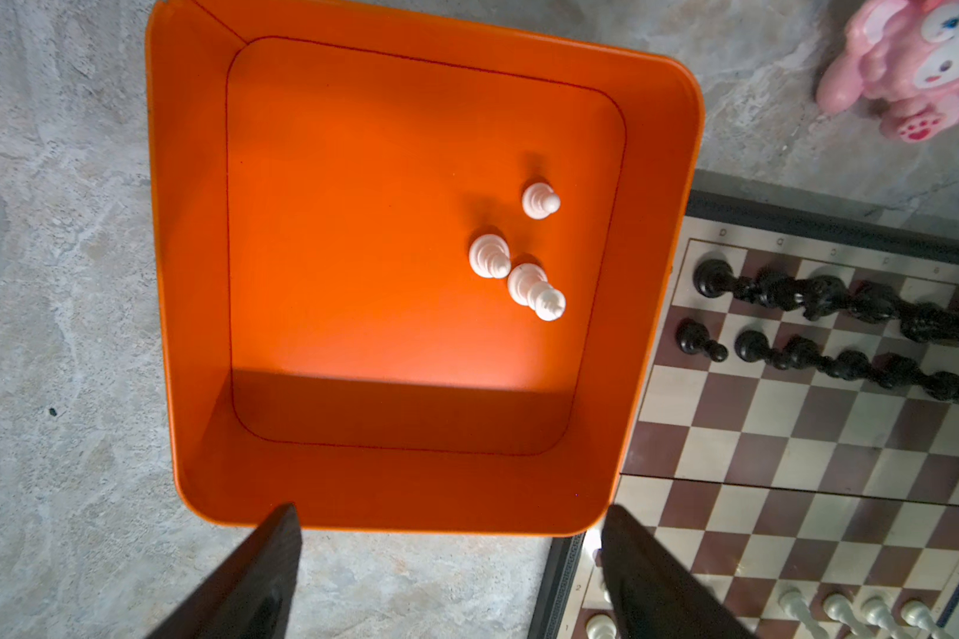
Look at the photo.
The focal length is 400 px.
Query: Which way is the orange tray at pixel (373, 394) from the gripper, left or right?
Result: For the orange tray at pixel (373, 394), it's left.
Query: Depth reading at the orange tray at pixel (373, 394)?
Result: I'd estimate 21.1 cm.
Query: Depth estimate for the brown-and-cream chessboard at pixel (809, 483), please.
Result: 23.4 cm from the camera.
Query: Side of the brown-and-cream chessboard at pixel (809, 483) with respect to the end effector: left or right?
Result: Pretty sure it's right.
